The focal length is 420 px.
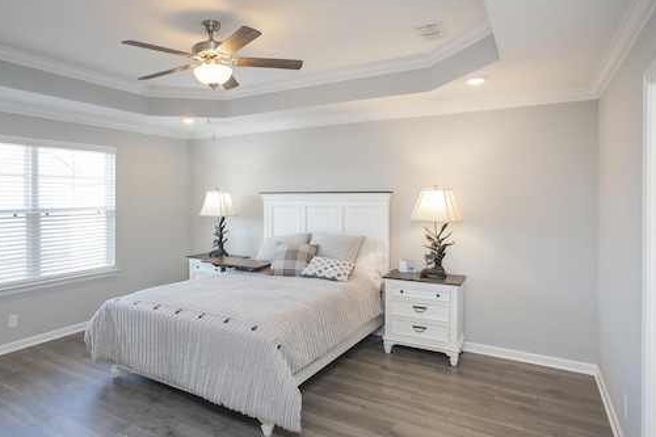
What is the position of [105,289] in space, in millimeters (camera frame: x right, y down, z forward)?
(-2624, 832, 4801)

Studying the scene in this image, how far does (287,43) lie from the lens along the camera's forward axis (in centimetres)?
321

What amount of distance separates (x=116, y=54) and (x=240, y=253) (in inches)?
115

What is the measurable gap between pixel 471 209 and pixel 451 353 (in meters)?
1.34

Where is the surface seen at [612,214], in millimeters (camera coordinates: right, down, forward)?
(1923, -33, 3040)

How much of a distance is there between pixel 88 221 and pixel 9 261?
901mm

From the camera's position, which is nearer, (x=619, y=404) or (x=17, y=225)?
(x=619, y=404)

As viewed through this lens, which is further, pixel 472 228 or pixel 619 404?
pixel 472 228

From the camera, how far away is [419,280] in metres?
3.97

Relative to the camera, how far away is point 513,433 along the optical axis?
2.81m

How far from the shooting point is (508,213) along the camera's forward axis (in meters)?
4.02

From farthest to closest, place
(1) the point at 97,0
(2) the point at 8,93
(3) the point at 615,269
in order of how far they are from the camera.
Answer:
(2) the point at 8,93 → (3) the point at 615,269 → (1) the point at 97,0

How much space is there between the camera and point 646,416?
6.93 ft

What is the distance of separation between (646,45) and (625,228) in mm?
1045

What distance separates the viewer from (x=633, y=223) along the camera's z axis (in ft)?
7.93

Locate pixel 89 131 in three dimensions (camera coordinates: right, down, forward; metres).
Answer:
(-2.68, -0.97, 4.50)

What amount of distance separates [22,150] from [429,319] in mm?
4257

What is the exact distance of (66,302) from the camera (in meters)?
4.38

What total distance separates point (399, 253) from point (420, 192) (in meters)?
0.72

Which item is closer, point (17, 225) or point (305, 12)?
point (305, 12)

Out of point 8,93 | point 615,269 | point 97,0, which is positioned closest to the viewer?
point 97,0

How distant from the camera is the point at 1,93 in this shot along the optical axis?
344 cm

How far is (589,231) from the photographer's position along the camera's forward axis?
12.3 ft
